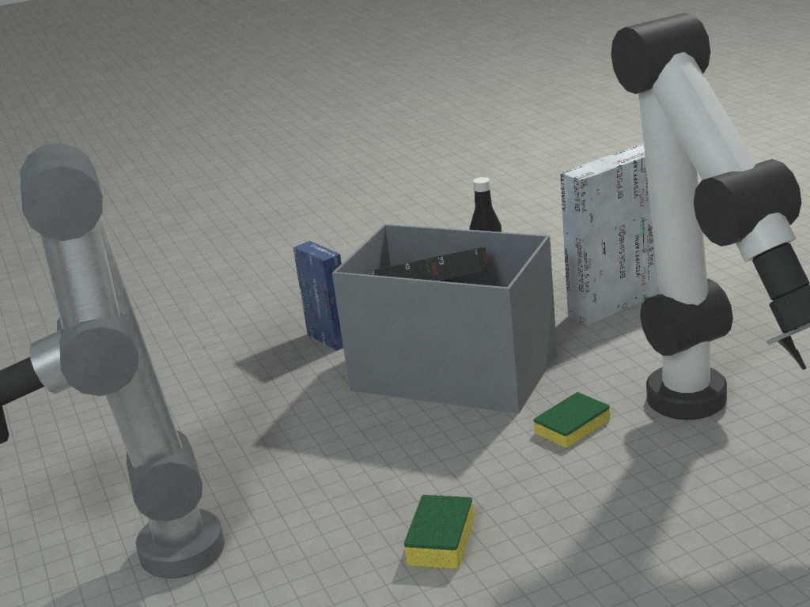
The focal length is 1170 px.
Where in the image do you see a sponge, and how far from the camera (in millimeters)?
[571,419], 1767 millimeters

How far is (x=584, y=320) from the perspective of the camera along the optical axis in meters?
2.08

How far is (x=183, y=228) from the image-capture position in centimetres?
272.1

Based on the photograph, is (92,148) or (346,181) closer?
(346,181)

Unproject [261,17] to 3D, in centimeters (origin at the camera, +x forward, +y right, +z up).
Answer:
(470.5, -57.7, 114.9)

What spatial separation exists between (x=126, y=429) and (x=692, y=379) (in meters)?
0.84

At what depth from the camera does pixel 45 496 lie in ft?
5.85

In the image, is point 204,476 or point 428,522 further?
point 204,476

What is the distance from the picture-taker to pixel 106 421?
1.97m

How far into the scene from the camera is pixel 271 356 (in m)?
2.11

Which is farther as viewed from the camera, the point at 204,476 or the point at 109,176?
the point at 109,176

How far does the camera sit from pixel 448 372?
1.87m

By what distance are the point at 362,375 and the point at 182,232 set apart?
92.2 cm

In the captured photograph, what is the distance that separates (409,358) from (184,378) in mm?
441

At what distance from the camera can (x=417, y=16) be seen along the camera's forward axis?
4.41 m

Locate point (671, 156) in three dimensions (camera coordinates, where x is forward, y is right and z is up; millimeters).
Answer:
(1647, 376, 208)

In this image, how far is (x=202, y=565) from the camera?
5.171 ft

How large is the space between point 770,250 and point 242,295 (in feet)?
3.84
